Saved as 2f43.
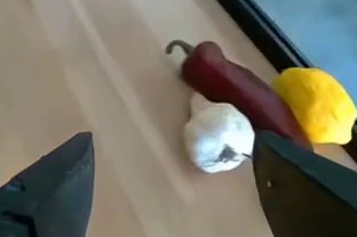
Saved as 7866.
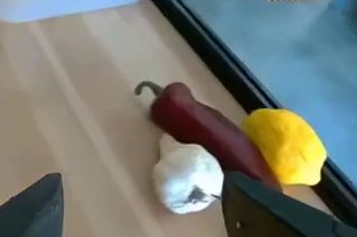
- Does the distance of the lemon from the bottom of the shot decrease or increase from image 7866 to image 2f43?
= increase
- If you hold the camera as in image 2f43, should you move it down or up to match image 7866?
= up
